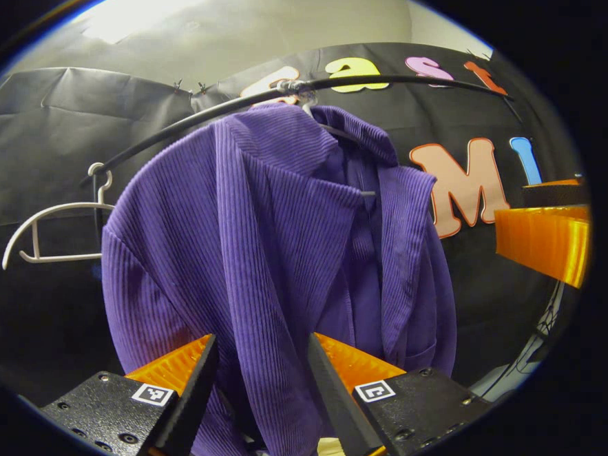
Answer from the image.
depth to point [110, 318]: 83 mm
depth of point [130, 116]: 500 mm
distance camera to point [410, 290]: 176 mm
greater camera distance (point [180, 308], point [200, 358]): Point [180, 308]
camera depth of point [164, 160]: 122 mm
